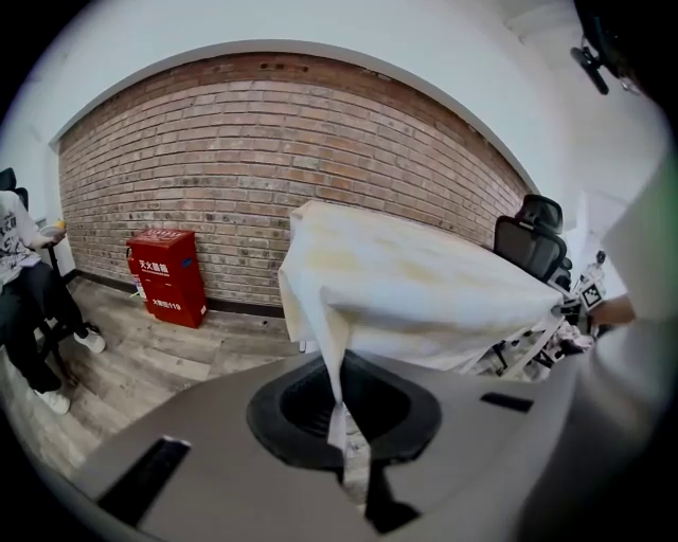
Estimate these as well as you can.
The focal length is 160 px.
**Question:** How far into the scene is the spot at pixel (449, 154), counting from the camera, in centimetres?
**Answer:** 68.3 centimetres

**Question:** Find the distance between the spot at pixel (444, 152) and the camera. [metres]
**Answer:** 0.679 metres

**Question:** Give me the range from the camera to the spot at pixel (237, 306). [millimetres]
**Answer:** 949 millimetres

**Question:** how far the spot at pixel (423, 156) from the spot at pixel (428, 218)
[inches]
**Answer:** 14.1 inches

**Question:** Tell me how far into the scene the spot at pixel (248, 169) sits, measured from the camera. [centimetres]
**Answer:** 61.1 centimetres

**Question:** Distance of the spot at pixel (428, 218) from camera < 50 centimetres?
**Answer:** nope

